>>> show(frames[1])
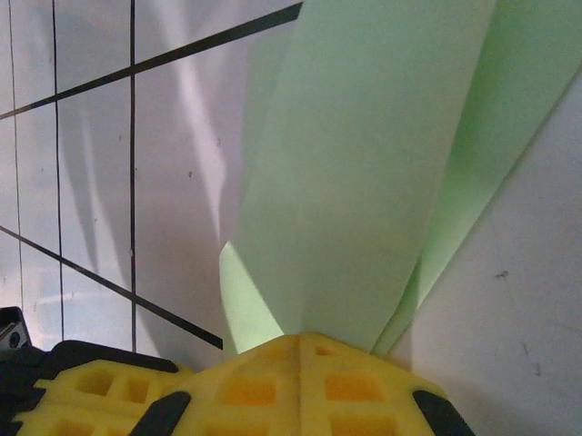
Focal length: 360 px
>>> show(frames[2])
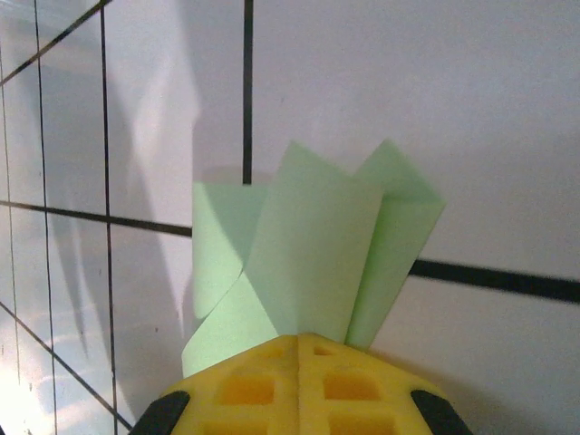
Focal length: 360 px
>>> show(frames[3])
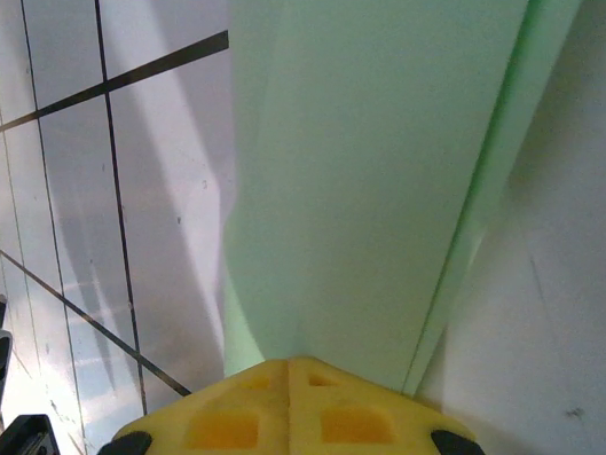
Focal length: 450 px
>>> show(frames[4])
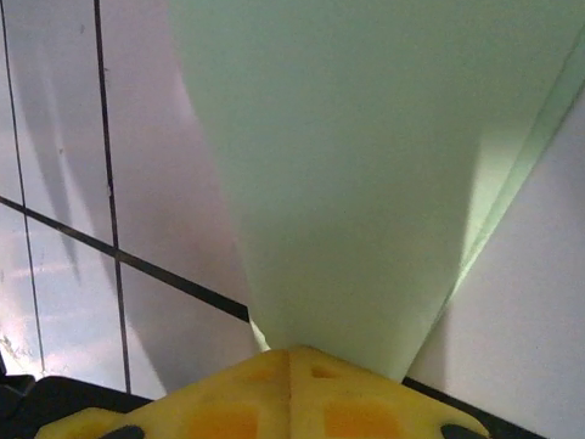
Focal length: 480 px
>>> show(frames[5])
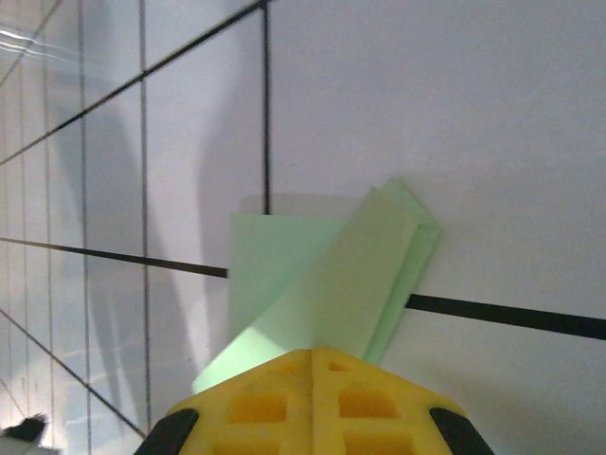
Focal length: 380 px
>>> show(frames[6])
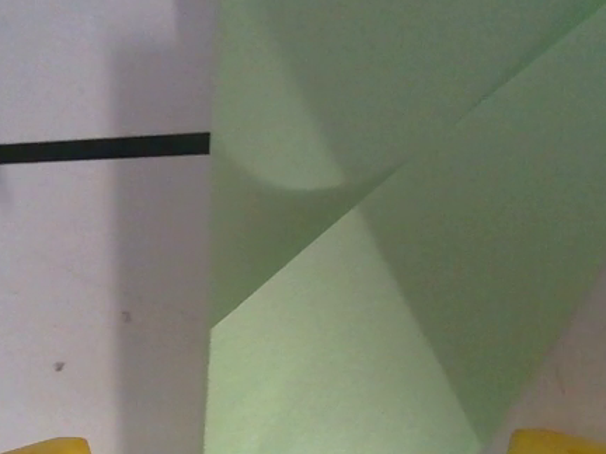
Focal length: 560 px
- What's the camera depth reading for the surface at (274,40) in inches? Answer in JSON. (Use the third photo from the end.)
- {"estimate_in": 3.3}
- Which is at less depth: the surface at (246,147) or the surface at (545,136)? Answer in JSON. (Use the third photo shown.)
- {"estimate": "surface at (545,136)"}
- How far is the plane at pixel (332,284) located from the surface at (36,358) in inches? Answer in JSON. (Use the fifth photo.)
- {"estimate_in": 16.5}
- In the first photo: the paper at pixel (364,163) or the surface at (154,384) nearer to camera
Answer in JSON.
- {"estimate": "paper at pixel (364,163)"}
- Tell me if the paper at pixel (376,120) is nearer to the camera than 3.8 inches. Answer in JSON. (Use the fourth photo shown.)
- {"estimate": true}
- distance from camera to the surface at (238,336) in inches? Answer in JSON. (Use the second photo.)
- {"estimate_in": 4.4}
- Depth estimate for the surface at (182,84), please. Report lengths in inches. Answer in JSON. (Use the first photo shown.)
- {"estimate_in": 5.0}
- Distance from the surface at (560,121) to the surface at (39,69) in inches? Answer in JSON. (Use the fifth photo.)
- {"estimate_in": 16.8}
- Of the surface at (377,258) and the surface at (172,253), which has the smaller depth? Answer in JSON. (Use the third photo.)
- {"estimate": "surface at (377,258)"}
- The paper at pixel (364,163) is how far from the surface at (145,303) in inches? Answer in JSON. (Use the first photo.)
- {"estimate_in": 4.7}
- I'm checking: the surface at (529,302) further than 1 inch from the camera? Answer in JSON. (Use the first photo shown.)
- {"estimate": true}
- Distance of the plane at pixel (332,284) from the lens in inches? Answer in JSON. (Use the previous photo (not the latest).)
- {"estimate_in": 3.9}
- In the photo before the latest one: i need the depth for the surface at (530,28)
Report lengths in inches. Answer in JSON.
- {"estimate_in": 3.0}
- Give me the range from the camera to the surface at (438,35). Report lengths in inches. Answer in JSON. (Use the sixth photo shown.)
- {"estimate_in": 3.6}
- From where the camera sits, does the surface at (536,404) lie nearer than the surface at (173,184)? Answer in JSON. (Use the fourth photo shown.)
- {"estimate": true}
